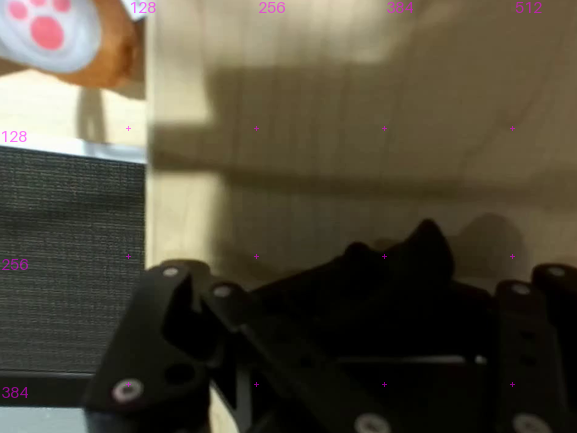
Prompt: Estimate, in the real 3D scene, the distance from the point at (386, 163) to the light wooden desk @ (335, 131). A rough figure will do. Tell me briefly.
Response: About 2 cm.

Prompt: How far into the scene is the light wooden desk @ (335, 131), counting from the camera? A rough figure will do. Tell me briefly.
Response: 12 cm, roughly.

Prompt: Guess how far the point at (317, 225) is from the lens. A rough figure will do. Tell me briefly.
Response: About 14 cm from the camera.

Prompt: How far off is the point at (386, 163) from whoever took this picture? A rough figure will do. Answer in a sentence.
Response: The camera is 13 cm from the point at (386, 163).

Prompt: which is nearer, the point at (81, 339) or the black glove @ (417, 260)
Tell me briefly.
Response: Should be the black glove @ (417, 260).

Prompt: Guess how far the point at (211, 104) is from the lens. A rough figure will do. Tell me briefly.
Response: Around 12 cm.

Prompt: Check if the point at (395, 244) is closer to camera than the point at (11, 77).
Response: Yep

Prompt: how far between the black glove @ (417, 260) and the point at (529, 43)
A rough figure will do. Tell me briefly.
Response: Just about 6 cm.

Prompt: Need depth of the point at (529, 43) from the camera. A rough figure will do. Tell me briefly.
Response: Maybe 12 cm.

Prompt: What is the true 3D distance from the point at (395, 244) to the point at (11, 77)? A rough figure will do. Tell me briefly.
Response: 16 cm or so.

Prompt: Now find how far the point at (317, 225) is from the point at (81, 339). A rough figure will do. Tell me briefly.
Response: 109 cm or so.

